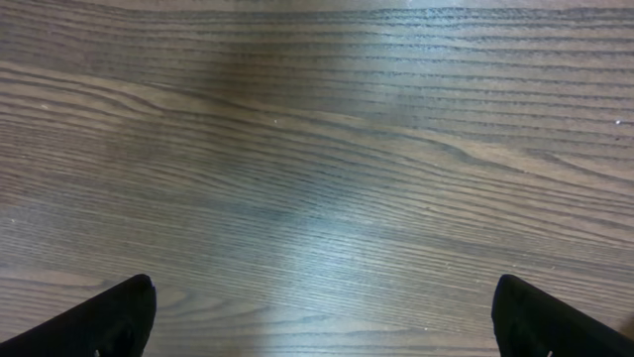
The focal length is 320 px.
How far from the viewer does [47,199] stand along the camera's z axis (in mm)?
230

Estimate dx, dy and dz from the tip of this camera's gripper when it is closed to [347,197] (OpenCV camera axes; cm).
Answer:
(2.1, -2.1, 12.4)

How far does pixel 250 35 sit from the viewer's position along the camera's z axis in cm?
18.1

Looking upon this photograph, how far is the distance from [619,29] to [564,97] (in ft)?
0.13

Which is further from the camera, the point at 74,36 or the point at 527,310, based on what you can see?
the point at 74,36

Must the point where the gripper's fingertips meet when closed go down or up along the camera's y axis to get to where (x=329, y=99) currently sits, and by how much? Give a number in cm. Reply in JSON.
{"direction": "up", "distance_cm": 8.2}

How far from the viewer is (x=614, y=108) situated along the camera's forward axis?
0.19 meters

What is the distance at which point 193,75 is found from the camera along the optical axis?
0.627 ft

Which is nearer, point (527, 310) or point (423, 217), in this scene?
point (527, 310)

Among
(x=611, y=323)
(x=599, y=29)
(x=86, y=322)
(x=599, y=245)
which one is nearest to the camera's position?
(x=86, y=322)

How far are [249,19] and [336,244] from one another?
0.16m

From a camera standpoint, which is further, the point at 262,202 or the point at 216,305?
the point at 216,305

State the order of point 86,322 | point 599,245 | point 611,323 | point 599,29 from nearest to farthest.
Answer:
point 86,322
point 599,29
point 599,245
point 611,323

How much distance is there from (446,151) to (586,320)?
148mm

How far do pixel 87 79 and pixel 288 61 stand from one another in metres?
0.12

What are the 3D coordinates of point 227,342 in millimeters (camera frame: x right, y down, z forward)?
(-80, 144, 282)

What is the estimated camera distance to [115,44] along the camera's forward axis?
18.5 cm

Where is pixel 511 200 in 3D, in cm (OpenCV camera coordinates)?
(13.0, 1.4, 21.5)

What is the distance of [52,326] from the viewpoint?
0.06 meters

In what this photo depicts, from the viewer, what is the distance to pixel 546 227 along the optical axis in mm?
222

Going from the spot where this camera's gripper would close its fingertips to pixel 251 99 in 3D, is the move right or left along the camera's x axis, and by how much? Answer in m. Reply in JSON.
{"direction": "left", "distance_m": 0.039}

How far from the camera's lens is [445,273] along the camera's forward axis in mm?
241

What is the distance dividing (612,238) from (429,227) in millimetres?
128

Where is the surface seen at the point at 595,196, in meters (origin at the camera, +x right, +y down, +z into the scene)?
(0.184, 0.011, 0.211)

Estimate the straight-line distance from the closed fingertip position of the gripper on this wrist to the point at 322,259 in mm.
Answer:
148

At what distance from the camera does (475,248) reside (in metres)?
0.23

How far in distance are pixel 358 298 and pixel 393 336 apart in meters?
0.05
